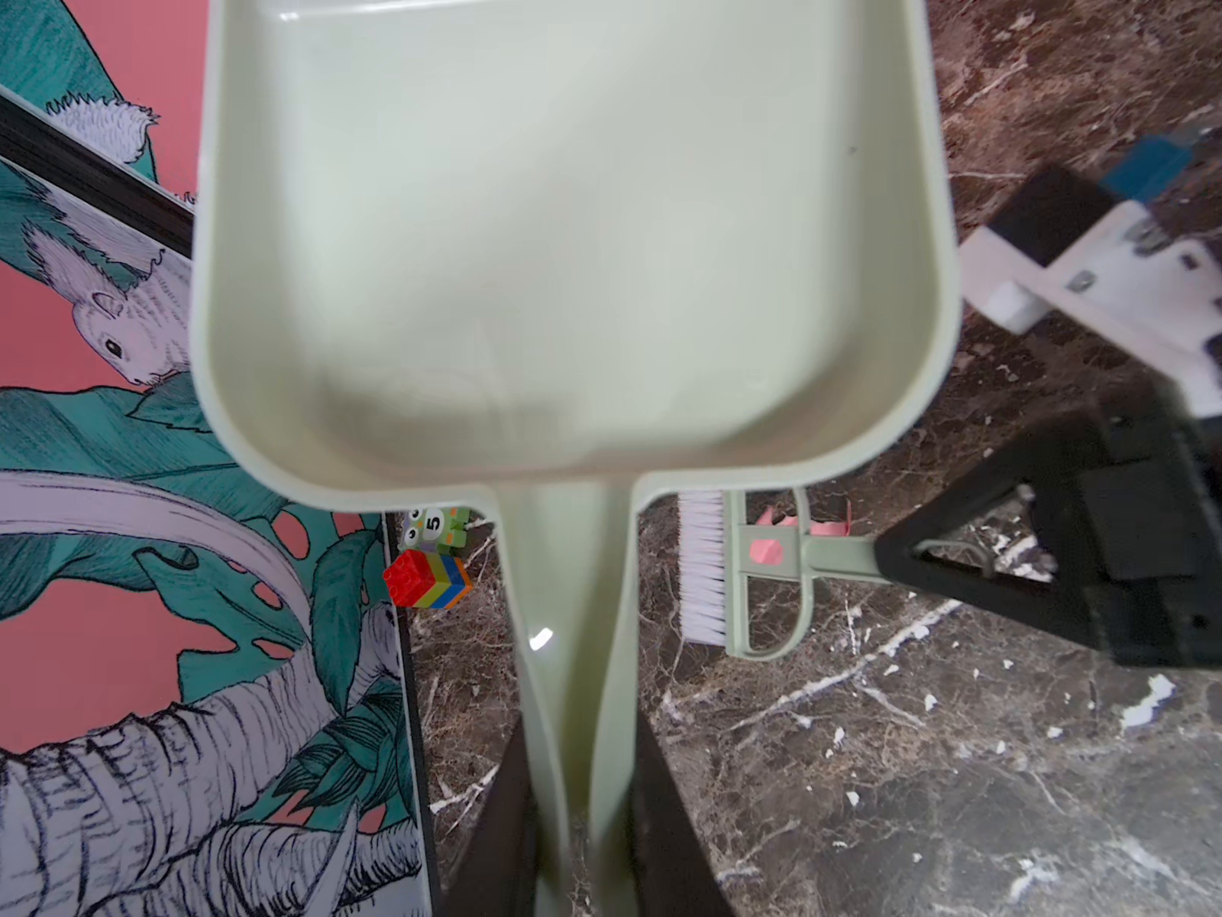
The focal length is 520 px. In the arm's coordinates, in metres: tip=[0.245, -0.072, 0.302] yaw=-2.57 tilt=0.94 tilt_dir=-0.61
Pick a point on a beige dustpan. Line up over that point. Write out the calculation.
Beige dustpan: at (573, 237)
Spot straight below the gripper: (781, 683)
Error right in the picture ≈ 0.010 m (measured parallel to the ground, though from here the point appears left of the landing spot)
Error up in the picture ≈ 0.088 m
Picture right, in the arm's axes = (cos(yaw), sin(yaw)) = (cos(-2.57), sin(-2.57)) = (-0.841, -0.541)
Picture up, in the arm's axes = (-sin(yaw), cos(yaw)) = (0.541, -0.841)
Move = error right · picture right + error up · picture up = 0.010 · (-0.841, -0.541) + 0.088 · (0.541, -0.841) = (0.039, -0.079) m
Goal = tip + move = (0.245, -0.072) + (0.039, -0.079) = (0.284, -0.151) m
Length of the move = √(0.039² + (-0.079)²) = 0.088 m
Lined up before the move (within 0.02 m)? 0.088 ≥ 0.02, so no
